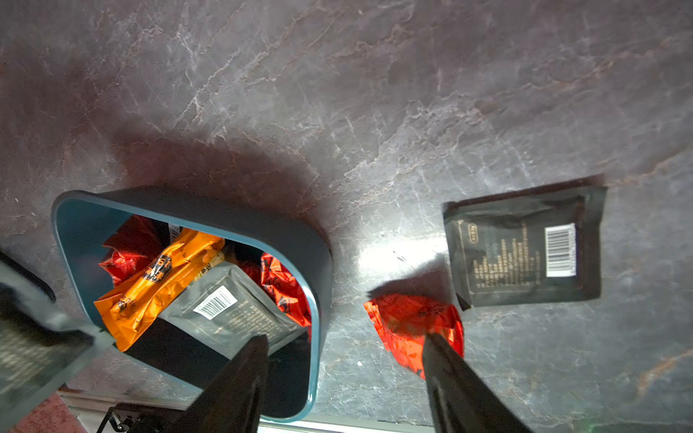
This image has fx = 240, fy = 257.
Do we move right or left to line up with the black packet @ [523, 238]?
right
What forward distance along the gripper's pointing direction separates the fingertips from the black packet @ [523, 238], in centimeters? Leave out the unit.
7.8
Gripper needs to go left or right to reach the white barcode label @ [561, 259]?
right
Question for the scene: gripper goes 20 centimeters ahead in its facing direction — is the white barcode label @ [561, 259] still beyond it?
no
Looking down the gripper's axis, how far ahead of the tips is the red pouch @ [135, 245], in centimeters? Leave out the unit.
13.4
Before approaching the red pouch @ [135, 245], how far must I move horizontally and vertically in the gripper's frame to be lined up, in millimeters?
left: 202; down: 45
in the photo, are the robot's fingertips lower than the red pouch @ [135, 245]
yes
